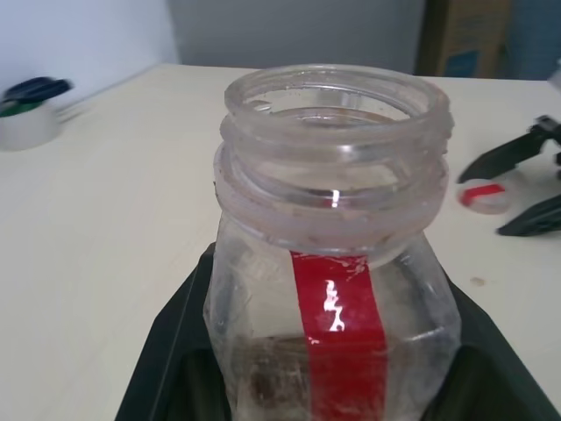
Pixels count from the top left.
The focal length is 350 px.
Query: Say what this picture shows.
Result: It shows a close-up of a clear, open plastic container with a red stripe between dark gripper fingers, above a pale surface with a few other objects behind it.
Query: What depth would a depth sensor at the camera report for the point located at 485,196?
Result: About 300 millimetres
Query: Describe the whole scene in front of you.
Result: A clear, open-topped plastic bottle or jar with a red stripe carrying white markings fills the middle of your view, with your dark gripper fingers around its lower part. Behind it is a pale surface with a white round object topped with something dark on the left, and dark gripper-like fingers near a small clear and red object on the right. A cardboard box stands in the background.
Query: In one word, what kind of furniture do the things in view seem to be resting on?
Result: Table
